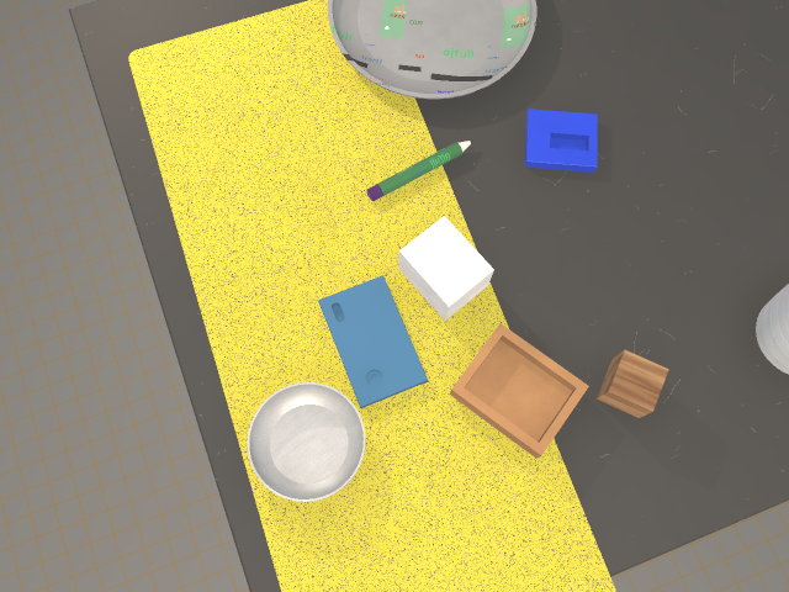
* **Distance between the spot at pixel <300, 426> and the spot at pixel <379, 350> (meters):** 0.096
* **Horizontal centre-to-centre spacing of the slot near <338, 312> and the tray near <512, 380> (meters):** 0.177
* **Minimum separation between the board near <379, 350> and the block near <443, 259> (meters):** 0.018
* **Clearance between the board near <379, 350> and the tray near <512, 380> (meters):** 0.022
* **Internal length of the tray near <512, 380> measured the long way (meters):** 0.079
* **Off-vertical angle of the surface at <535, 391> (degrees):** 90
